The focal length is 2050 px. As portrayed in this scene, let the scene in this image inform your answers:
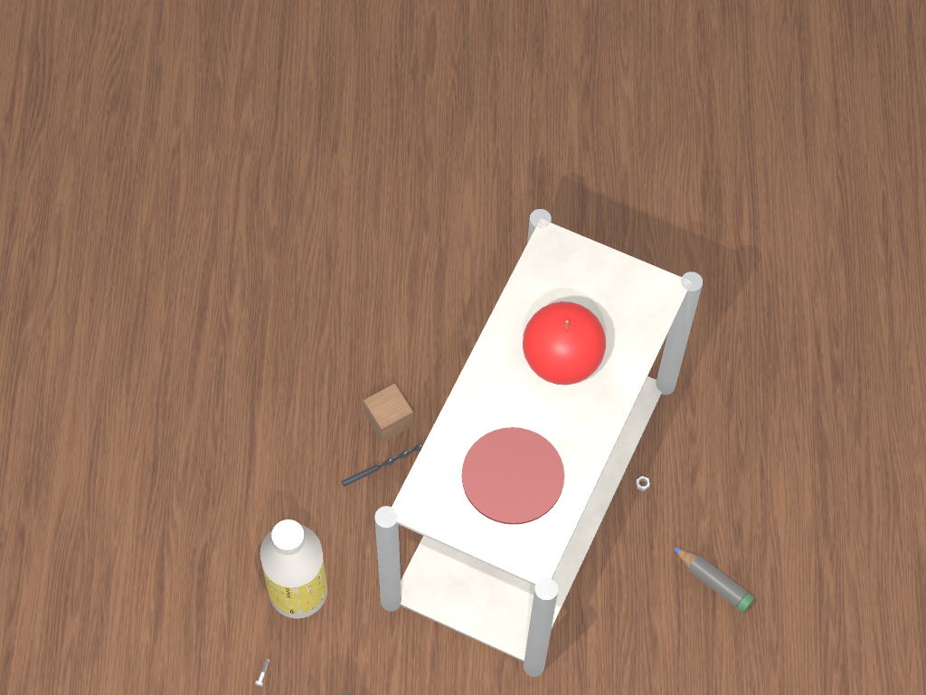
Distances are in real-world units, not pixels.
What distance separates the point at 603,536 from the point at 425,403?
0.762ft

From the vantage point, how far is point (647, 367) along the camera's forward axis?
1889mm

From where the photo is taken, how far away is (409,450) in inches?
82.83

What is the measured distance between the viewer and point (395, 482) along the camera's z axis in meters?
2.096

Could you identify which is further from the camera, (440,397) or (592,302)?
(440,397)

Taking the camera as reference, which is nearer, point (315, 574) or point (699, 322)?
point (315, 574)

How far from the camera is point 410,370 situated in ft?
7.052

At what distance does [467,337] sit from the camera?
216.7 cm

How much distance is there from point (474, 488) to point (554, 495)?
0.237ft

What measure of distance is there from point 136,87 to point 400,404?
1.648 ft

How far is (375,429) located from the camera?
2110mm

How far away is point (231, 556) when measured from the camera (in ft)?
6.758

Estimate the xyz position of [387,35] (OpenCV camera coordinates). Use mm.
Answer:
(-86, -353, 2325)

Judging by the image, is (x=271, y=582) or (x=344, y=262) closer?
(x=271, y=582)

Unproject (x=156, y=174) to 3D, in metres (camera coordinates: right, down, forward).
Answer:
(-0.335, -0.190, 2.245)

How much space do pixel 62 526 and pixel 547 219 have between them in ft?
1.913

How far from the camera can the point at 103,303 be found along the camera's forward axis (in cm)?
217.7
